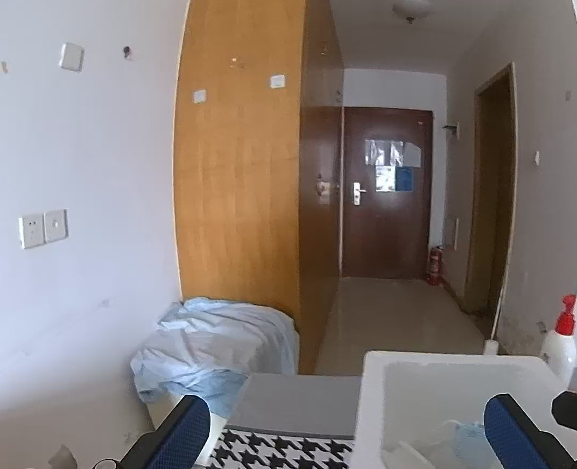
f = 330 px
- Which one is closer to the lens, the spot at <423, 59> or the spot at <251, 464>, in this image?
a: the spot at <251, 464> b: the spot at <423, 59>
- a
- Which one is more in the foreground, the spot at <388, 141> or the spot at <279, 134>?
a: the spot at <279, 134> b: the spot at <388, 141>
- a
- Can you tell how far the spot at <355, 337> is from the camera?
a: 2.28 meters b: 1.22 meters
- a
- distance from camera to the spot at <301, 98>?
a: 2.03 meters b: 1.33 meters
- b
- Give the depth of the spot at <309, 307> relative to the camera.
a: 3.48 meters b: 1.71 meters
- b
